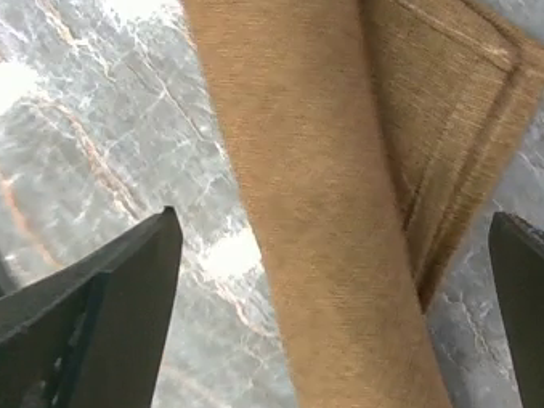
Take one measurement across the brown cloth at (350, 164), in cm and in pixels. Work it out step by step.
Physical span ≈ 9.4 cm
Edge pixels: (240, 196), (532, 112)
Span in pixels = √((532 - 240)² + (196 - 112)²) = 304 px
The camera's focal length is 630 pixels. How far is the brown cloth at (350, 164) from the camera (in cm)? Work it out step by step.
Distance = focal length × physical span / span in pixels = 630 × 9.4 / 304 = 19.5 cm
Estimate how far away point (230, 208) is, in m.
0.22
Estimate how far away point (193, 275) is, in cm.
23.2
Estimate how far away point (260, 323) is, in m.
0.23
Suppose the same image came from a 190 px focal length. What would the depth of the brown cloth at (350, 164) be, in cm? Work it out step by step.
Distance = focal length × physical span / span in pixels = 190 × 9.4 / 304 = 5.9 cm
